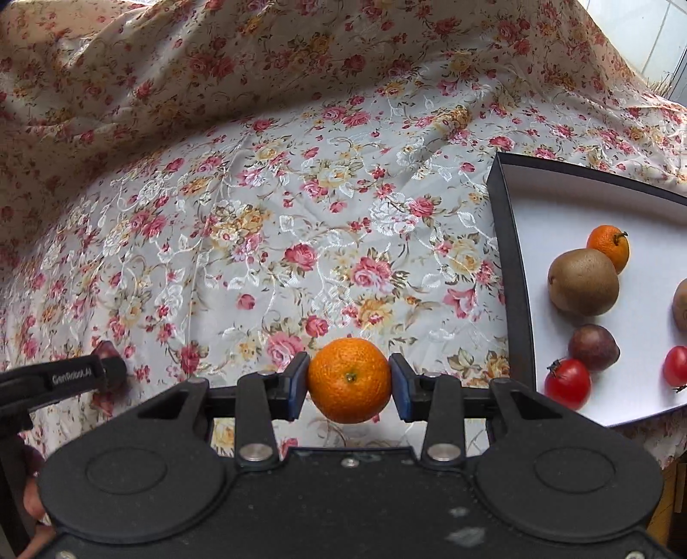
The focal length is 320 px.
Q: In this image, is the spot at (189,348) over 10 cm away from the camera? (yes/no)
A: Yes.
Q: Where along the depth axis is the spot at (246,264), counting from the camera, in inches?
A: 9.7 in.
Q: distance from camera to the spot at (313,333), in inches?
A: 8.6 in.
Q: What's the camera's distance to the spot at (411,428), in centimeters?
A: 18.6 cm.
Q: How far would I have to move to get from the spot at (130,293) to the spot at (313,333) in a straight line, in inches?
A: 7.1 in.
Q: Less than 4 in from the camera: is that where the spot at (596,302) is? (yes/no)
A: No.
